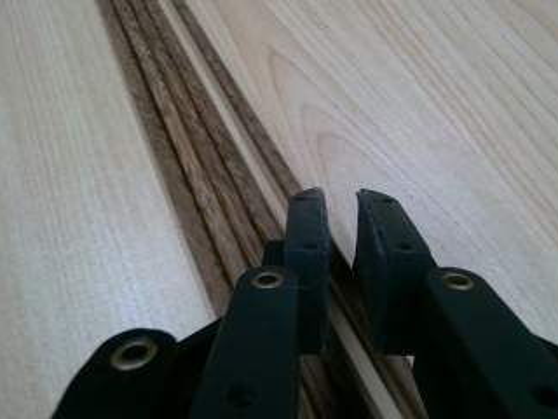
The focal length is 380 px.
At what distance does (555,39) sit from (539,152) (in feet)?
0.207

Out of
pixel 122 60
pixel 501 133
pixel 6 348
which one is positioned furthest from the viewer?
pixel 122 60

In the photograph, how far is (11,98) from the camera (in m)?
0.153

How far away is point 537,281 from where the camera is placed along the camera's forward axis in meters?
0.108

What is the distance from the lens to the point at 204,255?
11.7cm

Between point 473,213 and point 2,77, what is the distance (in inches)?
7.27

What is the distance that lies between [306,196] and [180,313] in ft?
0.168

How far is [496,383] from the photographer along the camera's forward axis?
0.152 ft

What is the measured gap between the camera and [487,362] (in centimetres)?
5.0

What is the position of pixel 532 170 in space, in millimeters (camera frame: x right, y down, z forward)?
(89, -14, 125)

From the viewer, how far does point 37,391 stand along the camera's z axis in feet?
0.349

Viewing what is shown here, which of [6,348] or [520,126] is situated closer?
[6,348]

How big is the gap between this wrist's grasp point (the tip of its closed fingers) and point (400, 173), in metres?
0.035

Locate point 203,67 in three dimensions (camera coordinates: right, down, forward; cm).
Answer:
(-3.0, -5.7, 15.4)

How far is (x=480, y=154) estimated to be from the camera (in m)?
0.129

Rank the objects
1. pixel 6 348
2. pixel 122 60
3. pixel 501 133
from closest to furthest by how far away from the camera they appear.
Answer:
pixel 6 348
pixel 501 133
pixel 122 60

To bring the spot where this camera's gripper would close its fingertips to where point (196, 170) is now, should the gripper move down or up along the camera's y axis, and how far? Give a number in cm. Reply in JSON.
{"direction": "up", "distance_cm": 2.0}

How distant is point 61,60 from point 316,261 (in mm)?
147

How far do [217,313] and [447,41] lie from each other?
14.2 centimetres

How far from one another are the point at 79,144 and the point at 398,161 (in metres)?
0.114

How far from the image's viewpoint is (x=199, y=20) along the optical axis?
0.168m

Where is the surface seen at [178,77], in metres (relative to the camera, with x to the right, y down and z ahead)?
(-0.038, -0.051, 0.150)

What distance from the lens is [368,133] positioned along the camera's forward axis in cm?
13.6

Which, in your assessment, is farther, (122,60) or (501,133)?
(122,60)

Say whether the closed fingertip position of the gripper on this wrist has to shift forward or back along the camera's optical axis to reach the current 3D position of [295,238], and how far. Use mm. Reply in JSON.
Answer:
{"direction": "back", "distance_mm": 31}

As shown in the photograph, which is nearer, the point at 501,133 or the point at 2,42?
the point at 501,133

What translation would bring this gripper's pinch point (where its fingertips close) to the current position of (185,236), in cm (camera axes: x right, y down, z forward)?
(-4.7, 0.2, 1.0)
